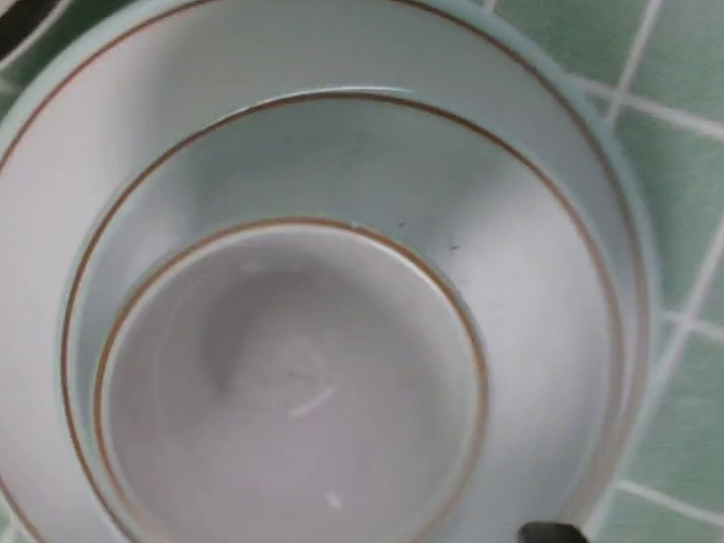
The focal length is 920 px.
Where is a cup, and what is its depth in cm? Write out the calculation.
Position in the image: (287, 402)
Edge pixels: (96, 436), (481, 373)
Span in pixels = √((481 − 96)² + (436 − 373)²) = 390 px
Real span ≈ 10.2 cm
Depth = focal length × real span / span in pixels = 920 × 10.2 / 390 = 24.1 cm
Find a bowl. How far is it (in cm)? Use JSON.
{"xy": [550, 280], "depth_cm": 23.0}
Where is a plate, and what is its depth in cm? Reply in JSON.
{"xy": [2, 321], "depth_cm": 23.0}
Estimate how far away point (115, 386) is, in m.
0.242
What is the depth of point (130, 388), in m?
0.242
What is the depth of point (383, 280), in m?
0.235
